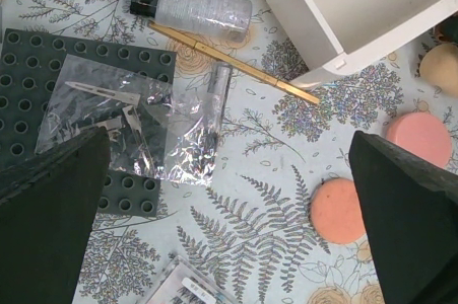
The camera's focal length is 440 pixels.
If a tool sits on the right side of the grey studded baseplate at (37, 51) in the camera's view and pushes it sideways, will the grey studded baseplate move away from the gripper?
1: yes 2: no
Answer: 1
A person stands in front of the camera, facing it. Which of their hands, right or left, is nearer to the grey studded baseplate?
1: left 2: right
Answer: 2
